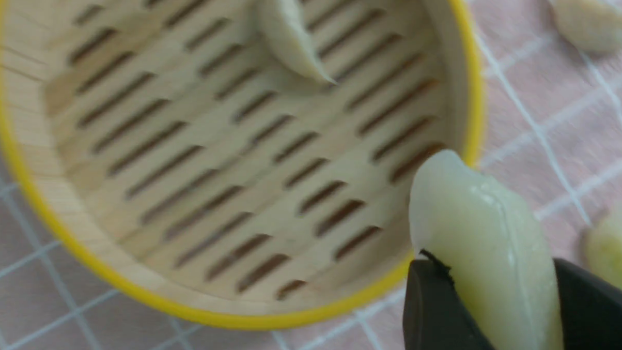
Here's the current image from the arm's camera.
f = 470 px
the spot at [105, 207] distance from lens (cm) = 24
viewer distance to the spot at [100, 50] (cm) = 24
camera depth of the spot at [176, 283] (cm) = 24
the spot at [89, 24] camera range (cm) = 24
